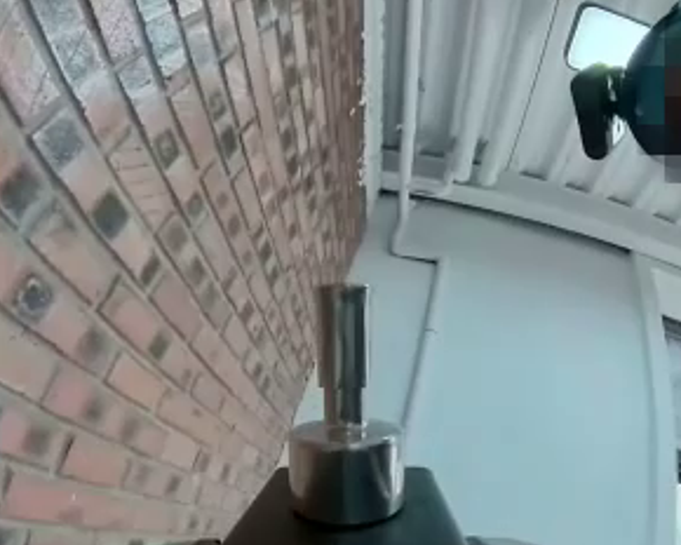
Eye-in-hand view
Distance of the silver pump seen at 344,449 relative to the surface at 400,191?
Options: 153 cm | 80 cm

153 cm

Distance of the surface at 163,64 relative to the surface at 116,290?
Options: 28 cm | 8 cm | 15 cm

28 cm

Distance of the surface at 611,409 relative to the surface at 466,224?
Options: 104 cm | 67 cm | 44 cm

104 cm

Distance of the surface at 409,85 relative to the surface at 670,447?
Options: 158 cm | 72 cm

158 cm

please estimate depth for the surface at 163,64
Options: 41 cm | 87 cm

41 cm

Is the surface at 409,85 nearer to the camera than the surface at 400,191, or the other way round?
Options: the surface at 400,191 | the surface at 409,85

the surface at 409,85

Tell me how far into the scene the silver pump seen at 344,449 sits, measured from the camera.
Options: 9 cm | 18 cm

9 cm

Along the viewing direction, how far away is the surface at 611,409?
Options: 102 cm | 359 cm | 192 cm

102 cm

